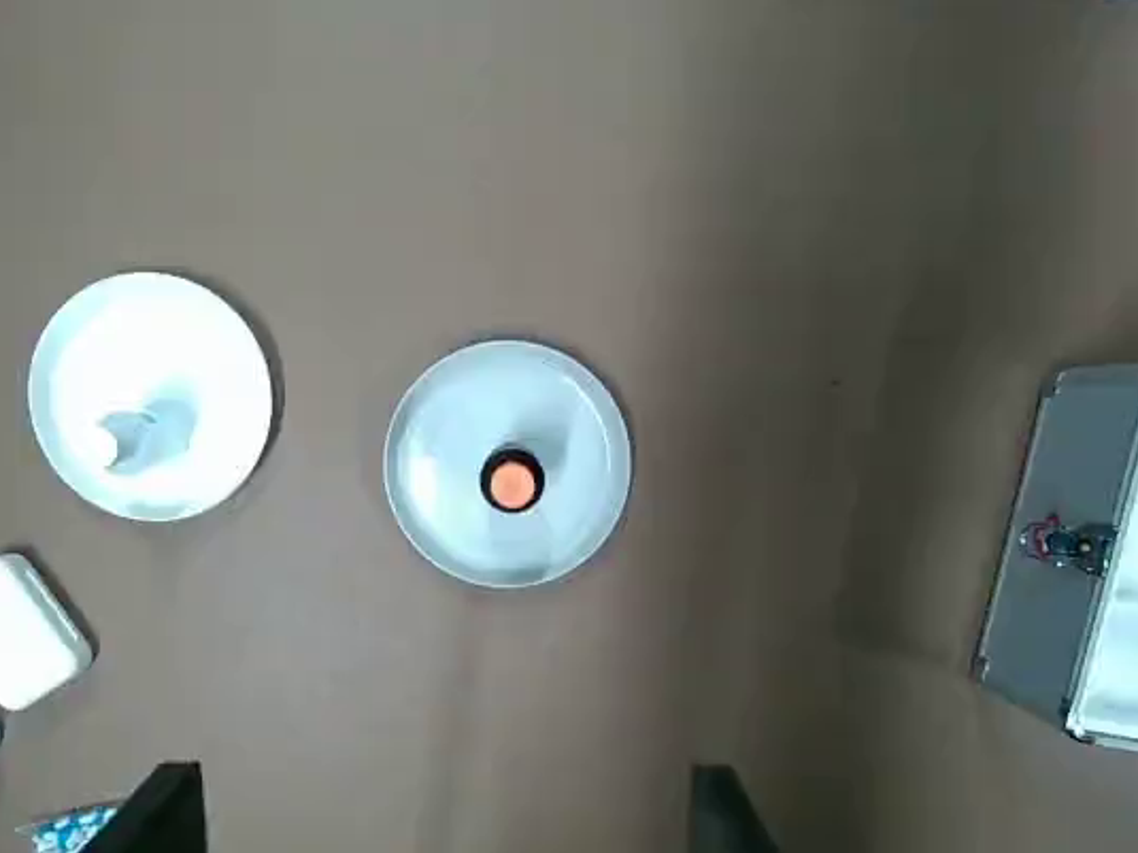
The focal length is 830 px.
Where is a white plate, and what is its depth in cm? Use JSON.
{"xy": [498, 394], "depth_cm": 62.2}
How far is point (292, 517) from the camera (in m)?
0.643
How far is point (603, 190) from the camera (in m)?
0.610
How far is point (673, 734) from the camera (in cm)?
66.0
